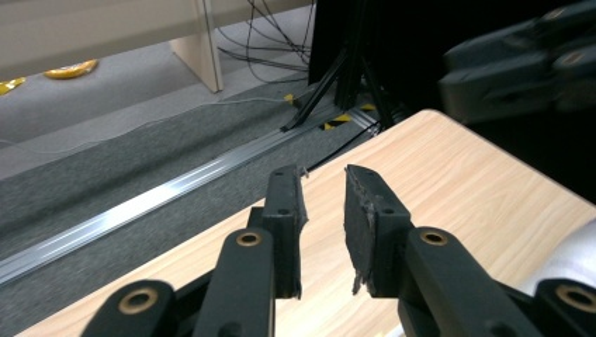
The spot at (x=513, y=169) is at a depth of 42.9 centimeters.
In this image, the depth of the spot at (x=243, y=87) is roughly 161.1 centimeters.
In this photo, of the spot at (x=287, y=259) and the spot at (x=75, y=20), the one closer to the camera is the spot at (x=287, y=259).
